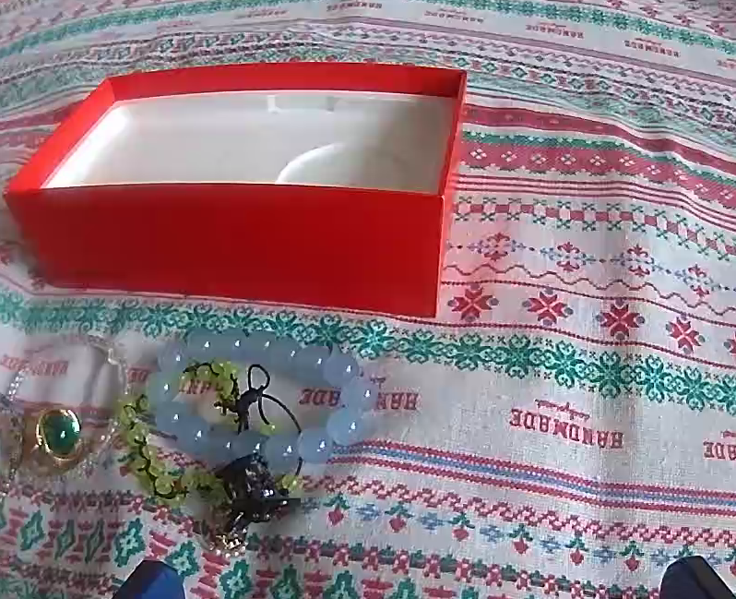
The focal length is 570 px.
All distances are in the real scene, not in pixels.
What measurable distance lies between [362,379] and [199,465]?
0.061m

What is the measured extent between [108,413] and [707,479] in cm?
20.9

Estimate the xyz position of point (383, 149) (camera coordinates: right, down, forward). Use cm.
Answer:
(0.5, -5.9, 21.6)

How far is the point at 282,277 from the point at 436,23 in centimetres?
25.2

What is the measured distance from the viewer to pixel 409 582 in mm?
142

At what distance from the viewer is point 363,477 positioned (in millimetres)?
167

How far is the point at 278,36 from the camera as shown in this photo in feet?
1.092

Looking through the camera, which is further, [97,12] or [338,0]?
[97,12]

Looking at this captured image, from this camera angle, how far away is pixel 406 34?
0.353 m

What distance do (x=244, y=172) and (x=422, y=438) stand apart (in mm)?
124

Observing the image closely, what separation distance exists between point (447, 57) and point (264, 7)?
0.529 ft

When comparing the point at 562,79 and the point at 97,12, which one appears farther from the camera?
the point at 97,12

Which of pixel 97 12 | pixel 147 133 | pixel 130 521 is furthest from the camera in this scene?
pixel 97 12

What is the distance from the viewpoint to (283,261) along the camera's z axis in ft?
0.655

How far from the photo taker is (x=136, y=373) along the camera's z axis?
198 millimetres

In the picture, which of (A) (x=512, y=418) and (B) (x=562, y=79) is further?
(B) (x=562, y=79)

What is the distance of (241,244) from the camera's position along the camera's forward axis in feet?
0.645

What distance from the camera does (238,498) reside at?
15.5 centimetres

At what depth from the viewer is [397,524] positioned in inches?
6.17

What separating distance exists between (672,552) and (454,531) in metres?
0.071

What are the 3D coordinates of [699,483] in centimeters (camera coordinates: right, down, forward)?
(10.9, 5.7, 15.7)

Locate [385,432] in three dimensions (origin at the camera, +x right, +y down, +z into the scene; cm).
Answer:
(0.5, 4.2, 17.6)

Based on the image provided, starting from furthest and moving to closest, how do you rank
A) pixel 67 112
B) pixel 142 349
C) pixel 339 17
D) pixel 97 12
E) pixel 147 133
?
1. pixel 97 12
2. pixel 339 17
3. pixel 67 112
4. pixel 147 133
5. pixel 142 349
